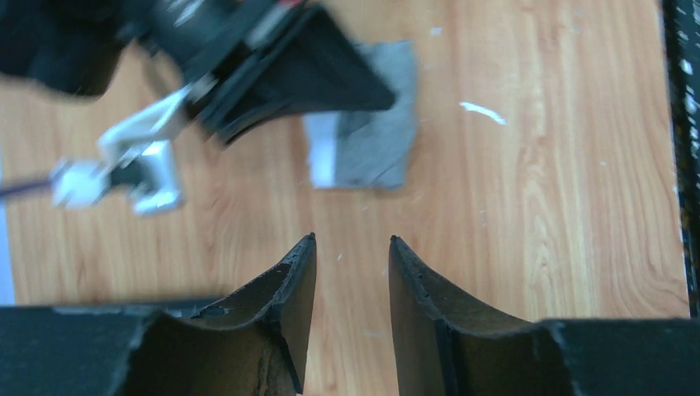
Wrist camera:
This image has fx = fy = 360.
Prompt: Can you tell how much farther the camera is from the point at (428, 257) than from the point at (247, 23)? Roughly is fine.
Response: 10 centimetres

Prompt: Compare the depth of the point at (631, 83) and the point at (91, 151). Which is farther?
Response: the point at (91, 151)

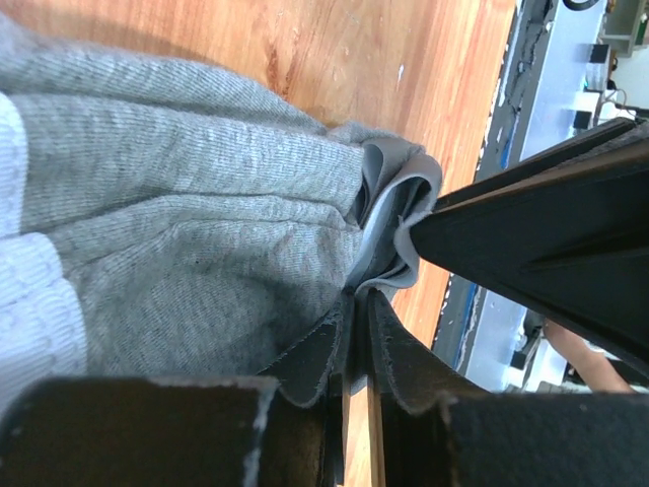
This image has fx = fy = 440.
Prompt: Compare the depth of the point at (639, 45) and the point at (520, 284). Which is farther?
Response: the point at (639, 45)

